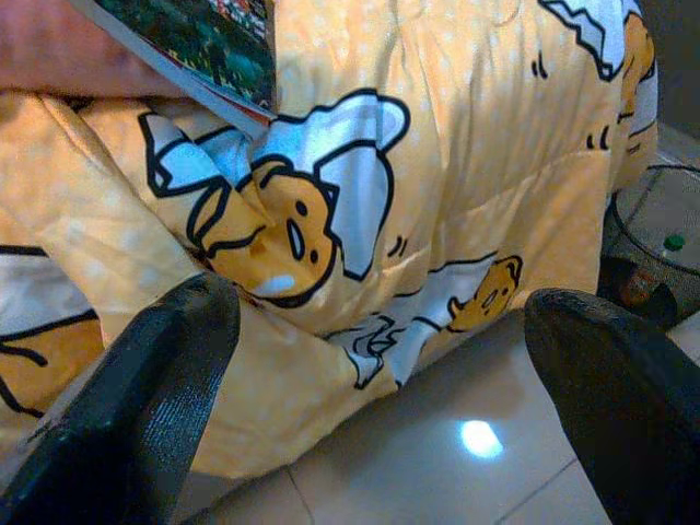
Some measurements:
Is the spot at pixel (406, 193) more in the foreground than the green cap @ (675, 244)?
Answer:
yes
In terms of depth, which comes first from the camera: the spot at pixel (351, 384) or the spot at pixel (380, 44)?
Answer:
spot at pixel (380, 44)
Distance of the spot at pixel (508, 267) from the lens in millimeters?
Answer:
580
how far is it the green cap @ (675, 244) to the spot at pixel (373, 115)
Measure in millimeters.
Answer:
707
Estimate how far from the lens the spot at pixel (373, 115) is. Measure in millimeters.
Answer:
348
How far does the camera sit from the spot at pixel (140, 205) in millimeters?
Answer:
283
